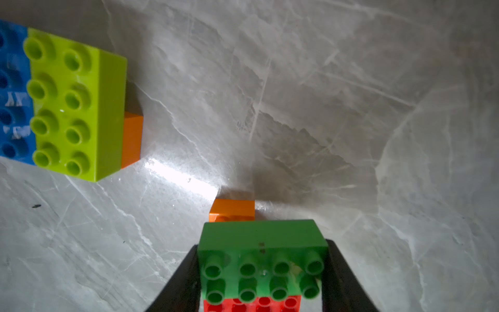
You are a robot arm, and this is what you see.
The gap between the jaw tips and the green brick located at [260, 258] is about 0.014m.
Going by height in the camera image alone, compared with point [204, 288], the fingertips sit higher.
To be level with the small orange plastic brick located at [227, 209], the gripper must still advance 0.031m.
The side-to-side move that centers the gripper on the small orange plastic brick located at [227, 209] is 0.015m left.
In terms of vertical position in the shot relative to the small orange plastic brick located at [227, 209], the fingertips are further down.
